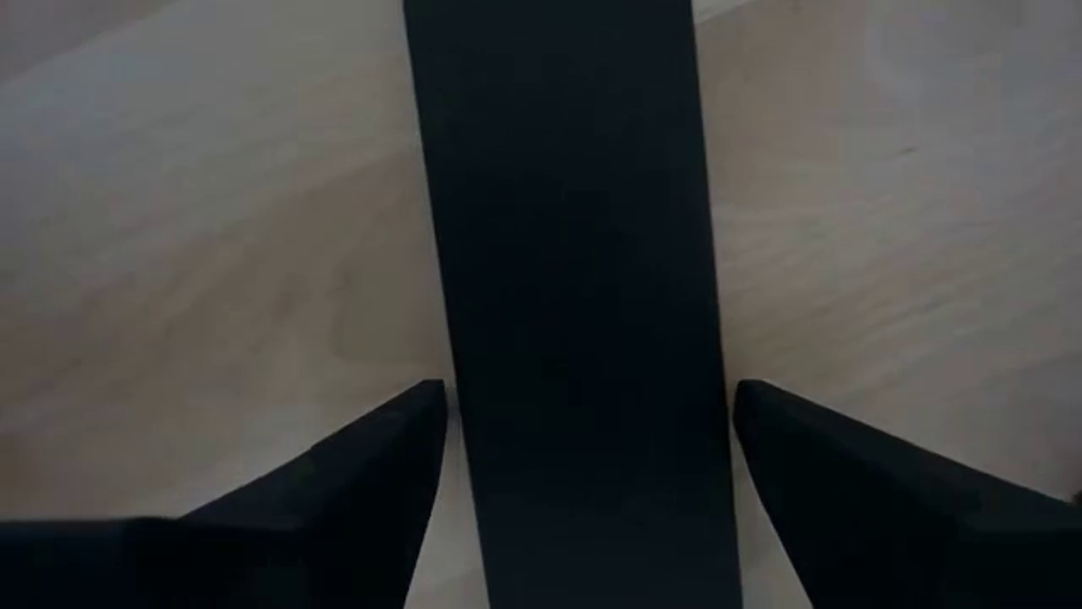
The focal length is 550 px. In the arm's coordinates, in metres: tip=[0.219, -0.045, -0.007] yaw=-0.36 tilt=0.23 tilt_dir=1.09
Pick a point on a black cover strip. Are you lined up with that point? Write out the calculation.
Black cover strip: pixel (567, 254)
Going straight down, the gripper lands at: (594, 401)
Error right in the image ~ -0.005 m
Error up in the image ~ 0.030 m
Image right, in the arm's axes = (cos(yaw), sin(yaw)) = (cos(-0.36), sin(-0.36)) = (0.936, -0.352)
Image up, in the arm's axes = (-sin(yaw), cos(yaw)) = (0.352, 0.936)
Move = error right * image right + error up * image up = -0.005 * (0.936, -0.352) + 0.030 * (0.352, 0.936) = (0.006, 0.030) m
Target = tip + move = (0.219, -0.045) + (0.006, 0.030) = (0.225, -0.015) m
Length of the move = sqrt(0.006**2 + 0.030**2) = 0.031 m
Lined up (within 0.02 m)? 0.031 >= 0.02, so no
